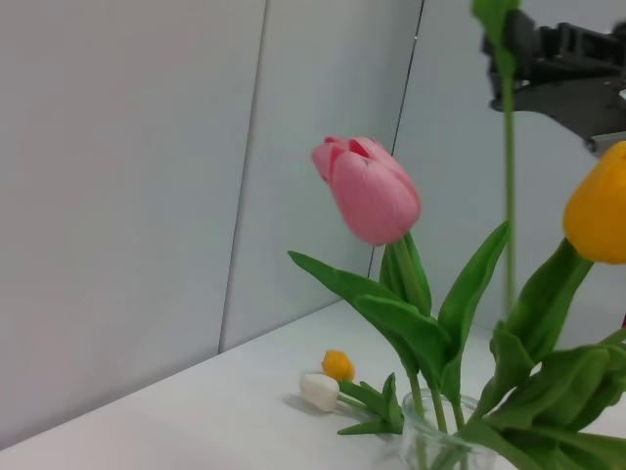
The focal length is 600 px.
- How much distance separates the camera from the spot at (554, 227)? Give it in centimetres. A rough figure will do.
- Estimated at 101 centimetres.
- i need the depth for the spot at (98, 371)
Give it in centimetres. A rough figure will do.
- Roughly 59 centimetres from the viewpoint.
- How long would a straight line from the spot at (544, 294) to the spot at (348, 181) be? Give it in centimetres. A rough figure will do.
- Around 11 centimetres.
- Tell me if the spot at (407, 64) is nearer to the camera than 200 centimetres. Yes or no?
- Yes.
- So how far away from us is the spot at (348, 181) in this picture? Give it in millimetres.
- Somewhere near 245 millimetres.
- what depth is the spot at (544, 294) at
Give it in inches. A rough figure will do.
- That's 11 inches.
